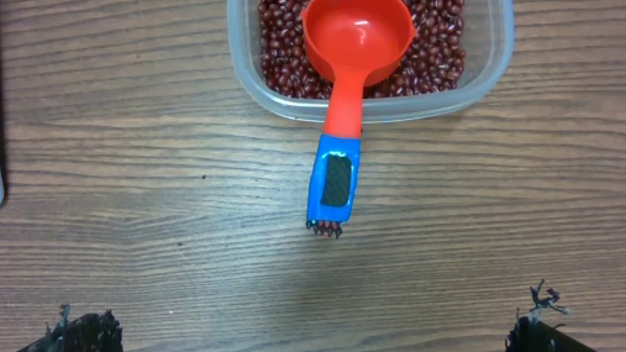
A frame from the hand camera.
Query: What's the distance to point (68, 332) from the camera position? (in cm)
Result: About 7.7 cm.
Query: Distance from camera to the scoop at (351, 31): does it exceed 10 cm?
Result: Yep
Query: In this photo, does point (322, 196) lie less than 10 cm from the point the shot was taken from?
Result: Nope
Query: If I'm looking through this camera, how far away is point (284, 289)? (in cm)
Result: It's 28.7 cm away.
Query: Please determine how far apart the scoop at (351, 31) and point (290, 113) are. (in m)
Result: 0.078 m
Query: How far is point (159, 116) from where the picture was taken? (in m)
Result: I'd say 0.296 m.
